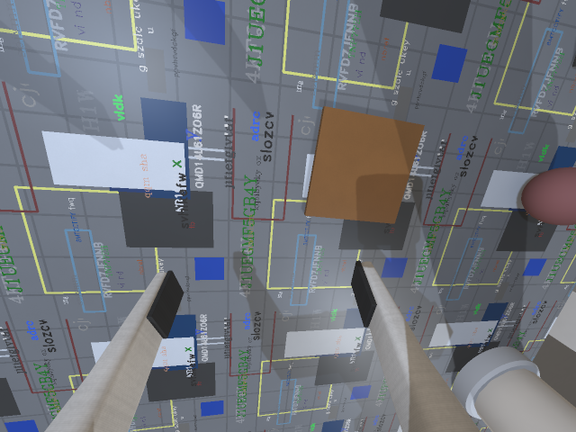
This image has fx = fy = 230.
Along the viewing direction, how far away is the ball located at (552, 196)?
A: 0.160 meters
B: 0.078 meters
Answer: A: 0.160 meters
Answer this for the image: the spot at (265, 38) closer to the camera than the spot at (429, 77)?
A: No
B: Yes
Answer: B: Yes
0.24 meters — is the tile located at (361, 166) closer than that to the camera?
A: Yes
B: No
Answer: A: Yes
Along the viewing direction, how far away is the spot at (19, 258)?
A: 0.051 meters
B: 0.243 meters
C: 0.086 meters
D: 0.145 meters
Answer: D: 0.145 meters
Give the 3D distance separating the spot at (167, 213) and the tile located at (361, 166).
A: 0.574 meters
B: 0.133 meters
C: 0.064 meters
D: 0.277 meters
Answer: B: 0.133 meters
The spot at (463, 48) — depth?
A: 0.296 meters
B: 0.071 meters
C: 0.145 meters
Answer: C: 0.145 meters
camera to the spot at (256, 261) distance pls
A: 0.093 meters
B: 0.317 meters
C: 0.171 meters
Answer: C: 0.171 meters
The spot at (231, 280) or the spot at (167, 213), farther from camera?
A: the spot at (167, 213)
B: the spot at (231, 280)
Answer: B: the spot at (231, 280)
